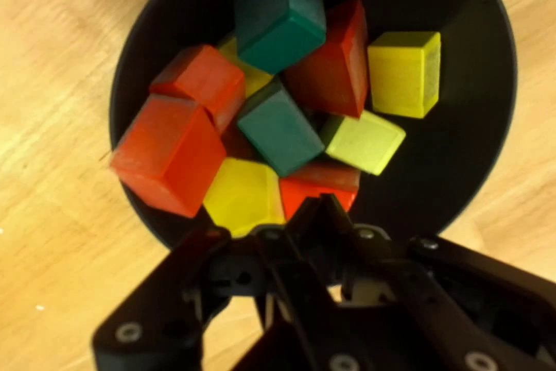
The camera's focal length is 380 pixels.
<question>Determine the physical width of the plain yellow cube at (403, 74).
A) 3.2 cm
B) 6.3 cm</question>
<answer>A</answer>
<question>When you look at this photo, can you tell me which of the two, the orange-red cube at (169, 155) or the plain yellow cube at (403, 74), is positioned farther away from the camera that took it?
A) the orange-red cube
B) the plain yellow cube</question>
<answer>B</answer>
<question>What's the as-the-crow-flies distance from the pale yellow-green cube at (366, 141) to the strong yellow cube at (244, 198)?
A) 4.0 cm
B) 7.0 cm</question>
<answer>B</answer>
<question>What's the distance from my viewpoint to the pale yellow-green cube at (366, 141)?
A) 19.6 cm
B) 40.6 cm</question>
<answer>A</answer>
